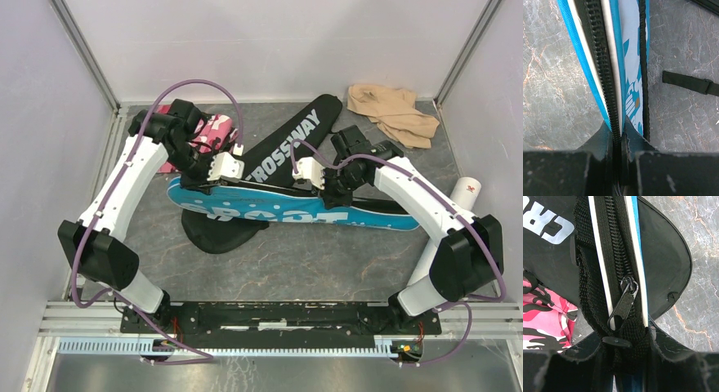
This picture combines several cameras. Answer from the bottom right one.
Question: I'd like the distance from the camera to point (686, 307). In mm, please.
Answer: It's 350 millimetres away.

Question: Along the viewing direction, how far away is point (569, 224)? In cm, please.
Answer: I'd estimate 30.3 centimetres.

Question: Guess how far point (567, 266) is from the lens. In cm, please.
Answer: Approximately 32.4 centimetres.

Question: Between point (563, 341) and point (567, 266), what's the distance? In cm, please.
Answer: approx 16.2 centimetres

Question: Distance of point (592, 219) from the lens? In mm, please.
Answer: The depth is 96 millimetres.

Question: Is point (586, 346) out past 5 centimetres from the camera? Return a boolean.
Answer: true

